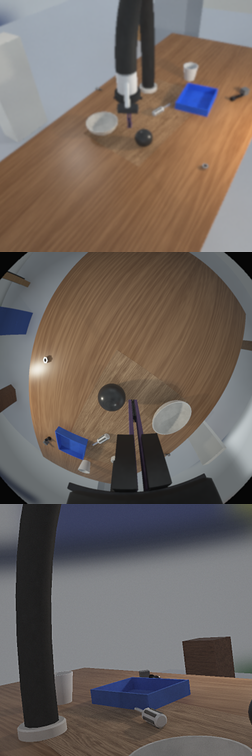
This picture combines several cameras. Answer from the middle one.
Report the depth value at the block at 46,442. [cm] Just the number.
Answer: 37.0
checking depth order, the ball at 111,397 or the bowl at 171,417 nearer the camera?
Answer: ball
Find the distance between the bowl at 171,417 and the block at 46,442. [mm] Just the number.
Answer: 697
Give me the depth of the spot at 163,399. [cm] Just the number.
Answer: 28.8
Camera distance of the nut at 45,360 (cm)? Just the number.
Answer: 24.9
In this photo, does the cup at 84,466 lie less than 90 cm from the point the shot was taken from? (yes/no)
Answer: Yes
